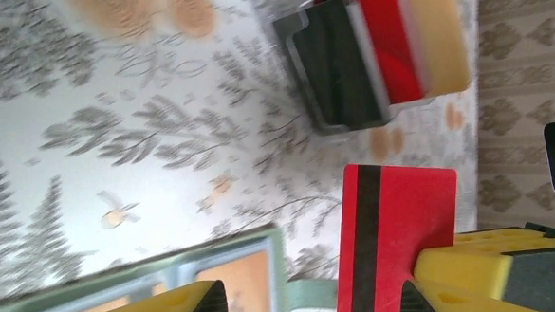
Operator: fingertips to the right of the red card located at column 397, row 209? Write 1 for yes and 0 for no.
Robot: 0
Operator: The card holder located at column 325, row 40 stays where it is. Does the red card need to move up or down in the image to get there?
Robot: up
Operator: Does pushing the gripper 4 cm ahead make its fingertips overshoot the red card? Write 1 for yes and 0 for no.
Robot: 0
